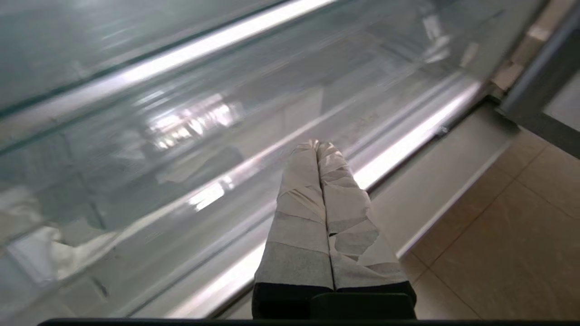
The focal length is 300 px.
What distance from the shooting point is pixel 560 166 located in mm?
1342

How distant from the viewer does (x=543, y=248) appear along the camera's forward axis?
3.646 ft

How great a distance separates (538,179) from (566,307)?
542mm

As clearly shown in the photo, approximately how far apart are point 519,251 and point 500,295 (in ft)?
0.68

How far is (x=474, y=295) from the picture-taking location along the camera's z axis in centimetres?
101.7

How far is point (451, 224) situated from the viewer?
1179mm

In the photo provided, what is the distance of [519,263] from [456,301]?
298 mm

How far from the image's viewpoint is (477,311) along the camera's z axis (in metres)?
0.99

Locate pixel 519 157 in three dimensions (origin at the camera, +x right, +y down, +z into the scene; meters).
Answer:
(1.075, -0.035, 1.379)

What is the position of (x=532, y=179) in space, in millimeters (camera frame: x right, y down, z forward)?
(1075, 65, 1304)

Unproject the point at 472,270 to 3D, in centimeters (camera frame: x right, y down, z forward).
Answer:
(66.6, 38.4, 107.0)

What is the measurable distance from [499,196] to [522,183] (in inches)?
5.55

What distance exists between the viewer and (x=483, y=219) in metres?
1.19

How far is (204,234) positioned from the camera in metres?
0.27

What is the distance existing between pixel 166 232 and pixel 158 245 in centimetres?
1.2

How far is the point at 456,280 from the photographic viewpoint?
1.05m

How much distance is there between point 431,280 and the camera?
1.05 m
